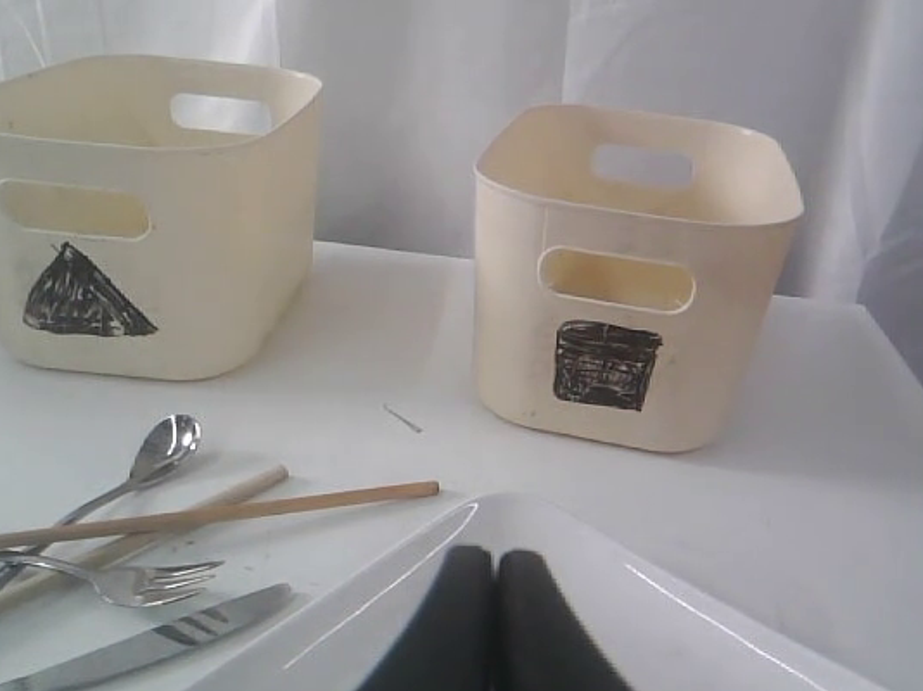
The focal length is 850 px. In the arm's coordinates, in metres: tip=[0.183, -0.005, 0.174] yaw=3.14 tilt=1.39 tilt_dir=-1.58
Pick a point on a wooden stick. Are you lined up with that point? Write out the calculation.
Wooden stick: at (113, 551)
Where the gripper would land, going straight down: below the image
Offset right in the image ≈ -0.159 m
Offset up in the image ≈ 0.205 m
Image right, in the arm's axes = (cos(yaw), sin(yaw)) = (cos(3.14), sin(3.14)) = (-1.000, 0.002)
Image up, in the arm's axes = (-sin(yaw), cos(yaw)) = (-0.002, -1.000)
Move = offset right * image right + offset up * image up = -0.159 * (-1.000, 0.002) + 0.205 * (-0.002, -1.000) = (0.159, -0.205) m
Target = tip + move = (0.183, -0.005) + (0.159, -0.205) = (0.342, -0.210) m
Distance to move = sqrt(0.159^2 + (-0.205)^2) = 0.259 m
Lined up (within 0.02 m)? 0.259 >= 0.02, so no
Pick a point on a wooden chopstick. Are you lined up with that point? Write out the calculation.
Wooden chopstick: at (194, 517)
Where the gripper would land, going straight down: below the image
Offset right in the image ≈ -0.129 m
Offset up in the image ≈ 0.227 m
Image right, in the arm's axes = (cos(yaw), sin(yaw)) = (cos(3.14), sin(3.14)) = (-1.000, 0.002)
Image up, in the arm's axes = (-sin(yaw), cos(yaw)) = (-0.002, -1.000)
Move = offset right * image right + offset up * image up = -0.129 * (-1.000, 0.002) + 0.227 * (-0.002, -1.000) = (0.129, -0.227) m
Target = tip + move = (0.183, -0.005) + (0.129, -0.227) = (0.312, -0.232) m
Distance to move = sqrt(0.129^2 + (-0.227)^2) = 0.261 m
Lined up (within 0.02 m)? 0.261 >= 0.02, so no
